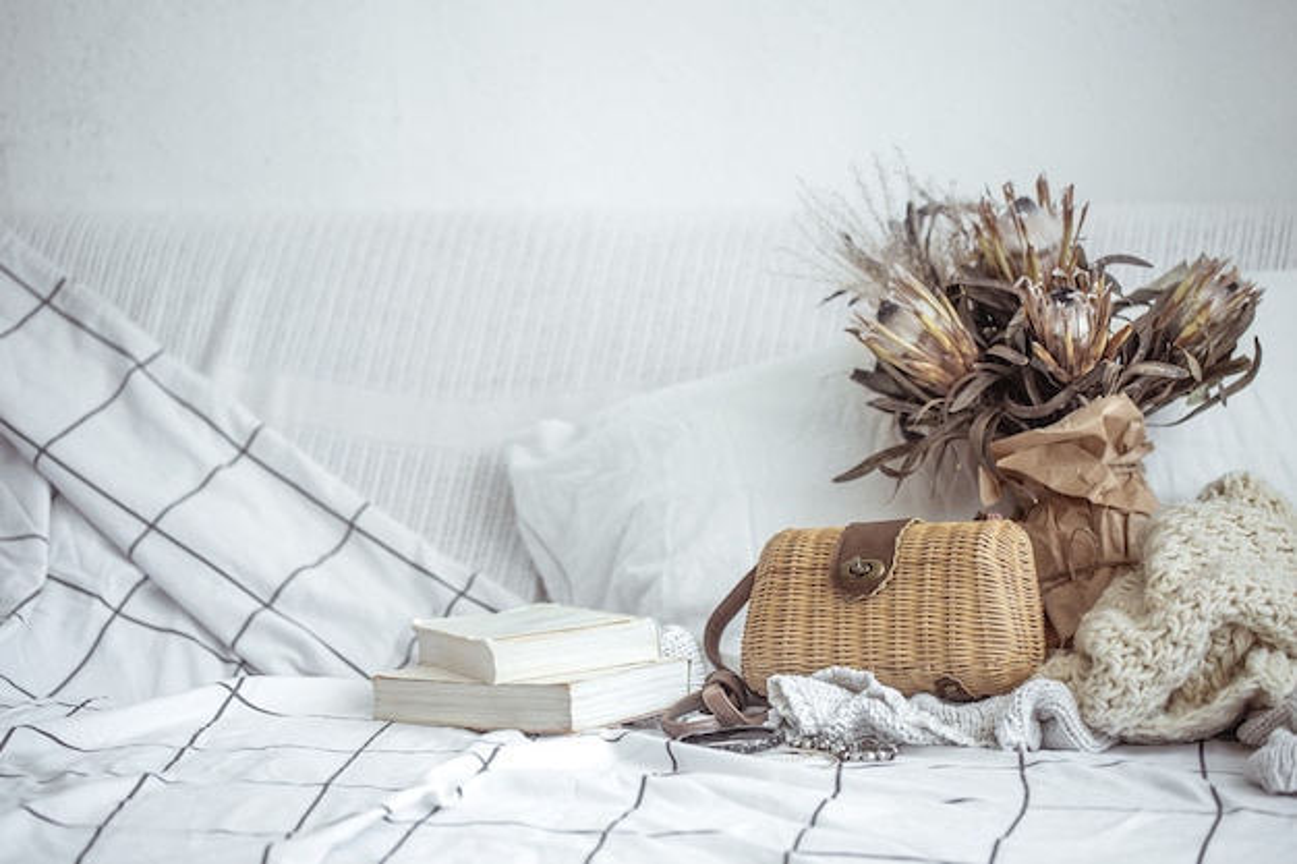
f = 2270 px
How far do you reckon the crumpled brown paper near (1078, 502) is from the white knit throw near (925, 713) in m?
0.25 m.
To pick up the crumpled brown paper, how wide is it across in m?
0.13 m.
From where this photo was taken, how far away is the dried flower bouquet near (1034, 365) in m?
1.77 m.
how long is the wicker handbag actually, not in the image
[m]
0.25 m.
teleop here, will the dried flower bouquet near (1034, 365) fit between the pads at 0.2 m open? True or false?
False.
